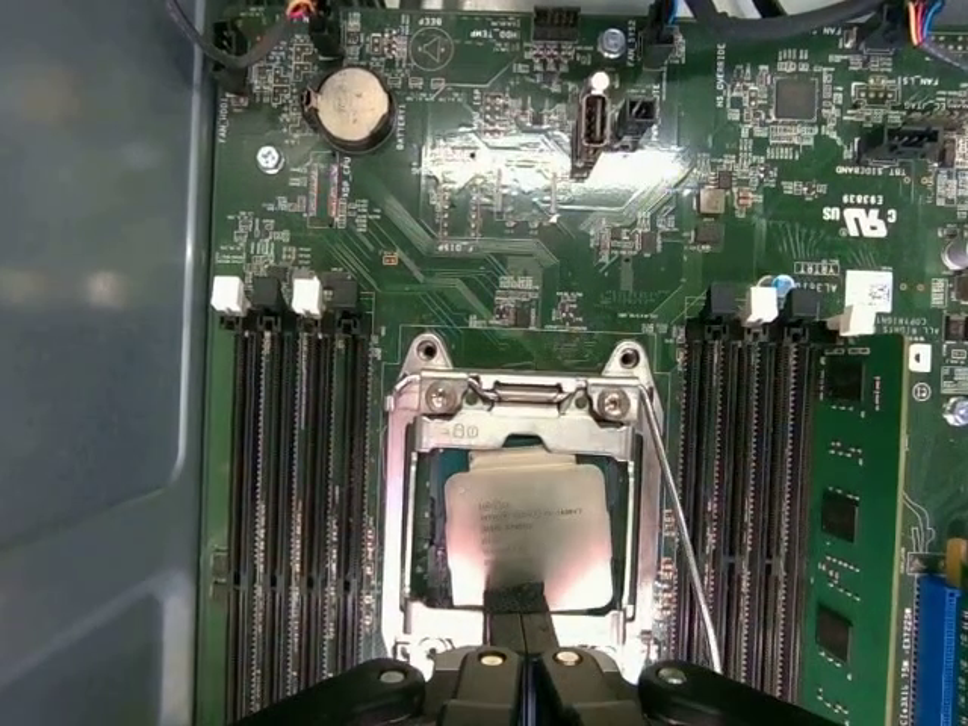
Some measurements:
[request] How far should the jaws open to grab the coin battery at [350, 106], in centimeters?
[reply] 2.2 cm
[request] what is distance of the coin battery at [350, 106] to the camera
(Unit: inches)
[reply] 6.4 in
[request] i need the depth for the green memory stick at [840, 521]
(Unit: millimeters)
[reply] 148 mm
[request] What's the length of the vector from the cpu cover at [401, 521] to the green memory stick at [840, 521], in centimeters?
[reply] 11.3 cm
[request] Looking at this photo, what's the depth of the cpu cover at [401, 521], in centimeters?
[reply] 16.6 cm
